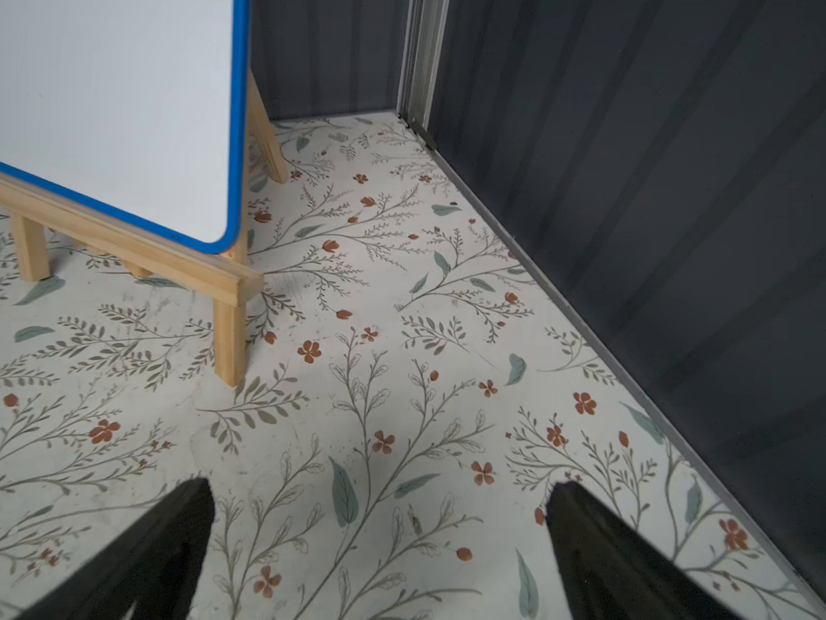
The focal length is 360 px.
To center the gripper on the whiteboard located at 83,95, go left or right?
For the whiteboard located at 83,95, it's left.
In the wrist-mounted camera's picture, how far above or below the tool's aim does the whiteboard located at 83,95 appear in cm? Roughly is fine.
Offset is 9 centimeters up.
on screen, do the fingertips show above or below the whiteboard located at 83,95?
The fingertips appear below the whiteboard located at 83,95 in the frame.
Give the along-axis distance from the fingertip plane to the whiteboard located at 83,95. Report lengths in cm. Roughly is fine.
Estimated 15 centimeters.
